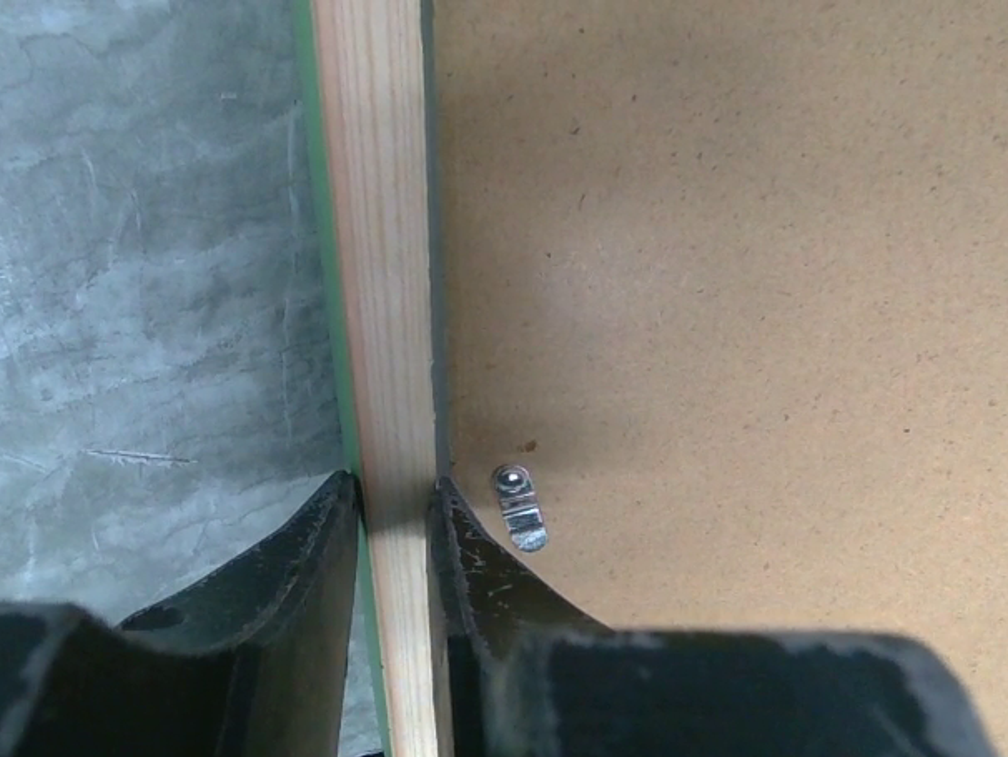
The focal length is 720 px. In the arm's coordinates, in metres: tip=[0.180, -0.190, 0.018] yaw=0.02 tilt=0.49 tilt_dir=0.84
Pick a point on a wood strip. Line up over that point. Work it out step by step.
Wood strip: at (383, 395)
Where the gripper would land: (394, 488)
Error right in the image ≈ -0.002 m
Error up in the image ≈ 0.025 m
Image right, in the arm's axes = (cos(yaw), sin(yaw)) = (cos(0.02), sin(0.02)) = (1.000, 0.020)
Image up, in the arm's axes = (-sin(yaw), cos(yaw)) = (-0.020, 1.000)
Move = error right × image right + error up × image up = -0.002 × (1.000, 0.020) + 0.025 × (-0.020, 1.000) = (-0.003, 0.025) m
Goal = tip + move = (0.180, -0.190) + (-0.003, 0.025) = (0.177, -0.165) m
Distance to move = √((-0.003)² + 0.025²) = 0.025 m
Lined up before the move (within 0.02 m)? 0.025 ≥ 0.02, so no
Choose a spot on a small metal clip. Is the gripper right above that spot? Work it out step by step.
Small metal clip: at (516, 494)
Where the gripper would land: (394, 488)
Error right in the image ≈ 0.036 m
Error up in the image ≈ -0.020 m
Image right, in the arm's axes = (cos(yaw), sin(yaw)) = (cos(0.02), sin(0.02)) = (1.000, 0.020)
Image up, in the arm's axes = (-sin(yaw), cos(yaw)) = (-0.020, 1.000)
Move = error right × image right + error up × image up = 0.036 × (1.000, 0.020) + (-0.020) × (-0.020, 1.000) = (0.036, -0.019) m
Goal = tip + move = (0.180, -0.190) + (0.036, -0.019) = (0.216, -0.209) m
Distance to move = √(0.036² + (-0.019)²) = 0.041 m
Lined up (within 0.02 m)? 0.041 ≥ 0.02, so no
